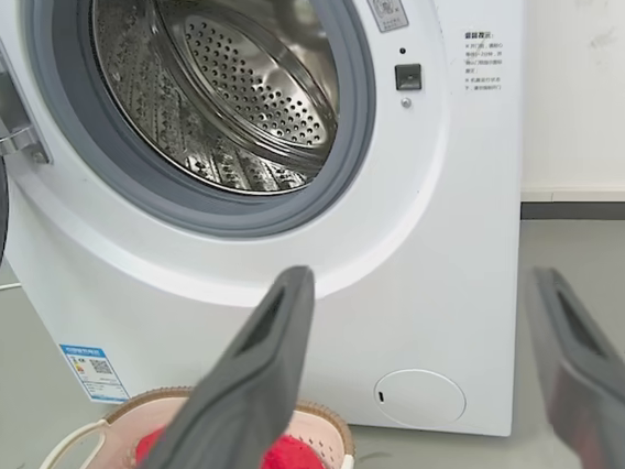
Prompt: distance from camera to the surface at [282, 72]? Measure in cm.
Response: 88.2 cm

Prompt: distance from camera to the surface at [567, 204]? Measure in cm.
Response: 106.3 cm

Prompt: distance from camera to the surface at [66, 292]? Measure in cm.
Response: 72.4 cm

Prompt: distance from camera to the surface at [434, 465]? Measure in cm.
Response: 66.9 cm

